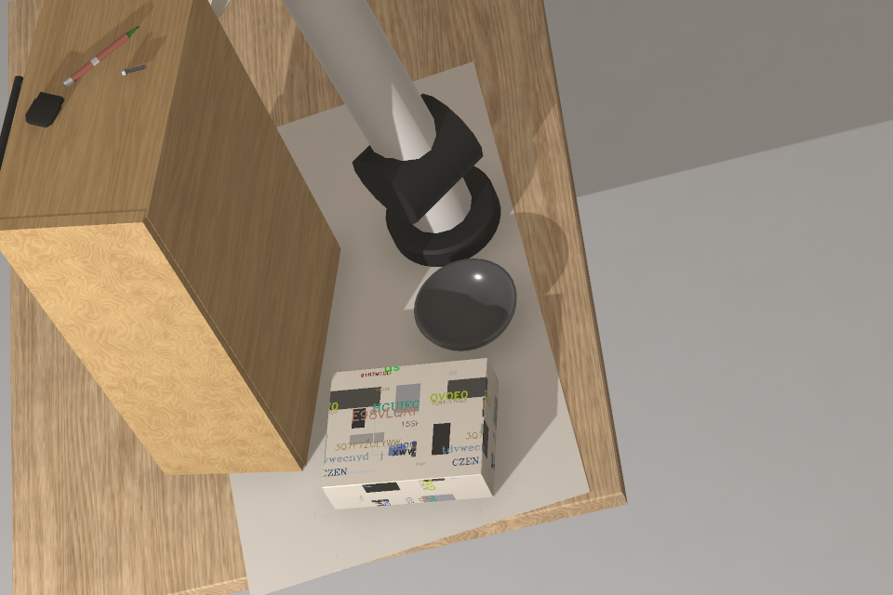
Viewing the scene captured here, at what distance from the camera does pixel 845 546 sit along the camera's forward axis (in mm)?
3541

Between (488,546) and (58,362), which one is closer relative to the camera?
(58,362)

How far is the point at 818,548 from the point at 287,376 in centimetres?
93.9

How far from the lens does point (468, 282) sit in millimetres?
3096

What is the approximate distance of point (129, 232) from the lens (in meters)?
2.618

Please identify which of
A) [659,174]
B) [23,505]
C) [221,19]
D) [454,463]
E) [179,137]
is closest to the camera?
[179,137]

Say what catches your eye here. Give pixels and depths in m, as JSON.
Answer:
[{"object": "pen", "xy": [99, 58], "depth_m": 2.729}, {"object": "box", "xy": [411, 434], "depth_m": 2.949}]

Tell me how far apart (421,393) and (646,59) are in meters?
1.274

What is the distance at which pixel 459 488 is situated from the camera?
2926mm

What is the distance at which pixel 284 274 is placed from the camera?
298.7 cm

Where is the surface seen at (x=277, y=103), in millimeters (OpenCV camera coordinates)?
(-222, -255, 3349)

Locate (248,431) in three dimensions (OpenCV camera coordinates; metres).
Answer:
(-0.229, 0.156, 2.958)

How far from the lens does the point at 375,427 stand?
2.968 meters

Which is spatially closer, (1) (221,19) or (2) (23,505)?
(2) (23,505)

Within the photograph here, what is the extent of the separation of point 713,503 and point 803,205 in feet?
1.694

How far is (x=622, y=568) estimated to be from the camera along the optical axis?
361.3cm

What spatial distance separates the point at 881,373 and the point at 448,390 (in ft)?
3.087

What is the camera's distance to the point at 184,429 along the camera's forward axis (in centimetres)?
297.0
